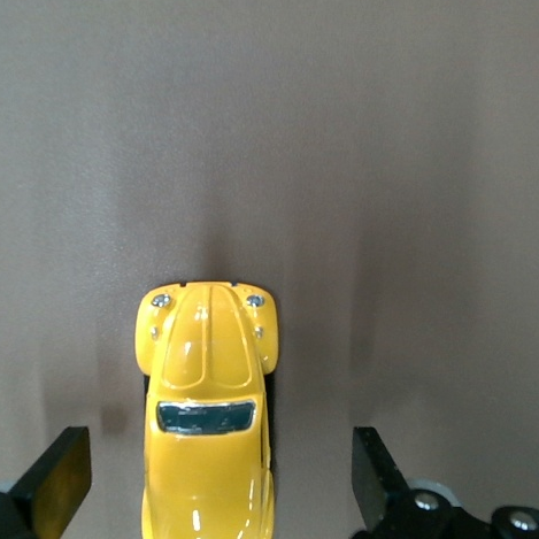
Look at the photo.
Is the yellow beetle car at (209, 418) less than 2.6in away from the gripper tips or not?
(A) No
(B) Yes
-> B
